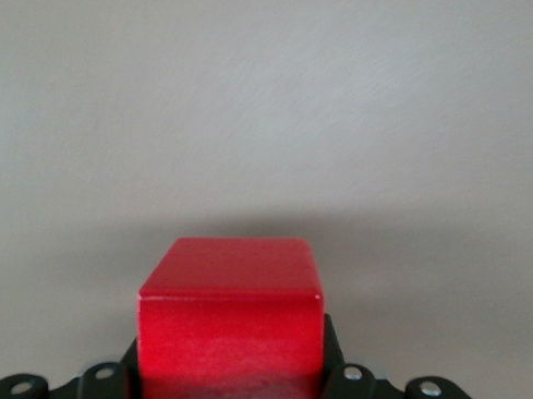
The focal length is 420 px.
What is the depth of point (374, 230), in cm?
22.9
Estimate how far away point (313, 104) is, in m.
0.229
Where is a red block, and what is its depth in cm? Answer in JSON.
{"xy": [230, 307], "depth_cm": 11.1}
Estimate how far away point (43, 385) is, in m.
0.108
